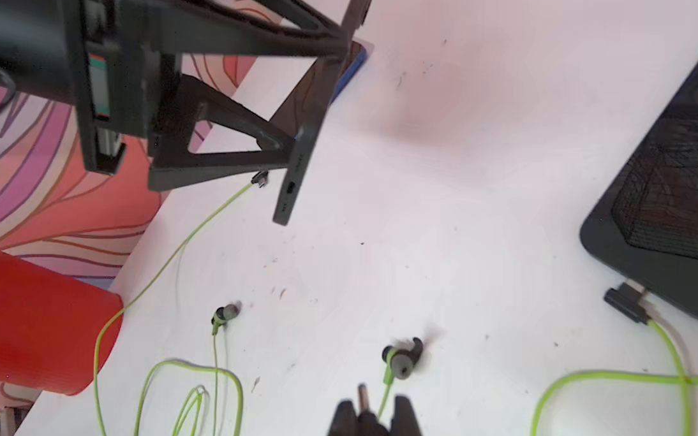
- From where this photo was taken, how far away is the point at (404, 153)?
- About 341mm
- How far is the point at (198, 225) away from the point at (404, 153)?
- About 273mm
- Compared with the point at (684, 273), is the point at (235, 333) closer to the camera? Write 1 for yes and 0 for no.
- 0
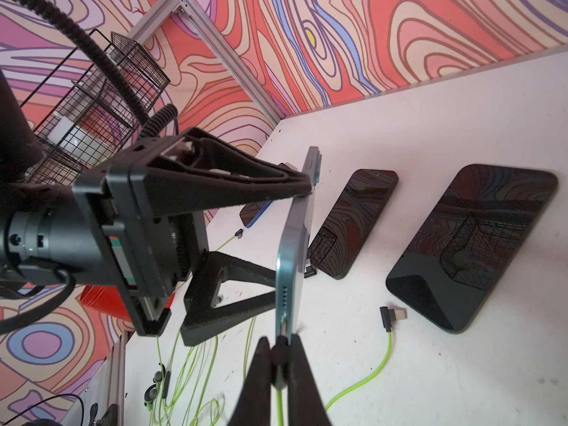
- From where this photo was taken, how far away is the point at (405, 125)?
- About 357mm
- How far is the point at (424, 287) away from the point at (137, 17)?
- About 761mm
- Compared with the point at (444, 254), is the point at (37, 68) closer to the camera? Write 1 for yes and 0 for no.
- 0
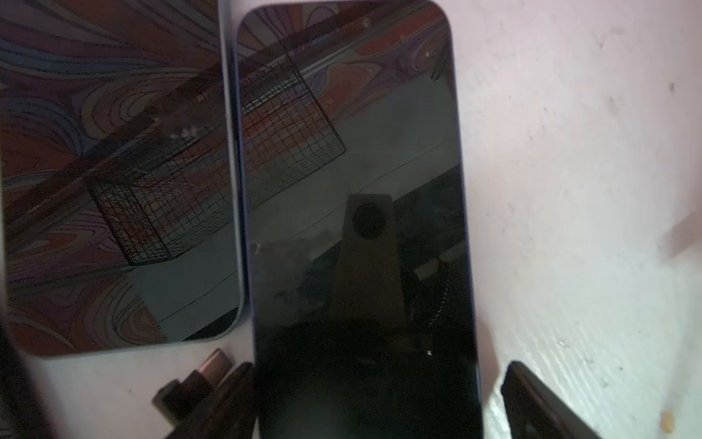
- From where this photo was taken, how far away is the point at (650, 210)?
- About 98mm
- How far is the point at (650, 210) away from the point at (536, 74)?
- About 63mm
